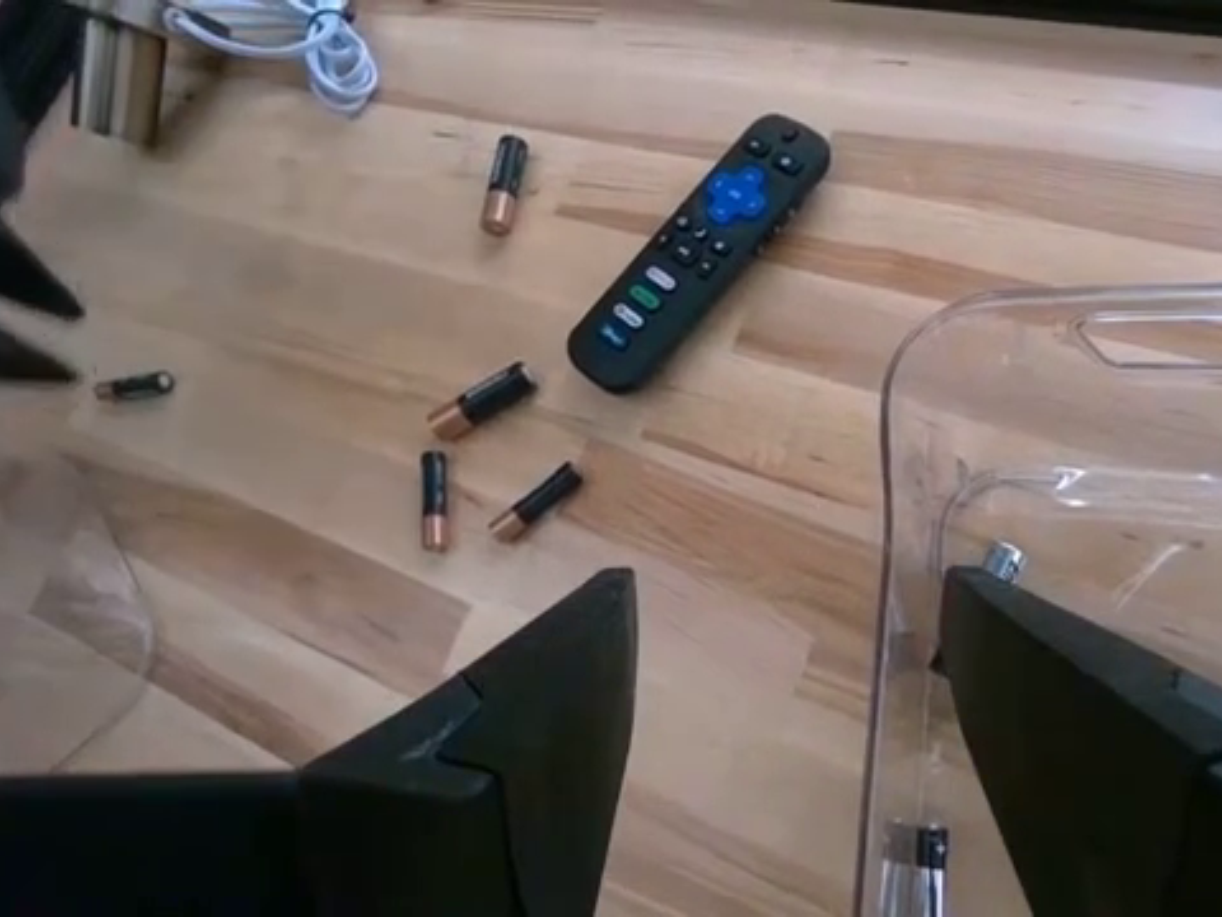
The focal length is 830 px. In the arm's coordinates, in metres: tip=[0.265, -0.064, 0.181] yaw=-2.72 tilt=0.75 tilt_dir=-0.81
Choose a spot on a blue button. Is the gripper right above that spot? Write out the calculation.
Blue button: pixel (737, 194)
Spot straight below the gripper: (921, 696)
Error right in the picture ≈ -0.058 m
Error up in the picture ≈ 0.201 m
Picture right, in the arm's axes = (cos(yaw), sin(yaw)) = (cos(-2.72), sin(-2.72)) = (-0.912, -0.409)
Picture up, in the arm's axes = (-sin(yaw), cos(yaw)) = (0.409, -0.912)
Move = error right * picture right + error up * picture up = -0.058 * (-0.912, -0.409) + 0.201 * (0.409, -0.912) = (0.135, -0.160) m
Target = tip + move = (0.265, -0.064) + (0.135, -0.160) = (0.400, -0.224) m
Length of the move = sqrt(0.135^2 + (-0.160)^2) = 0.209 m
Lined up (within 0.02 m)? 0.209 >= 0.02, so no
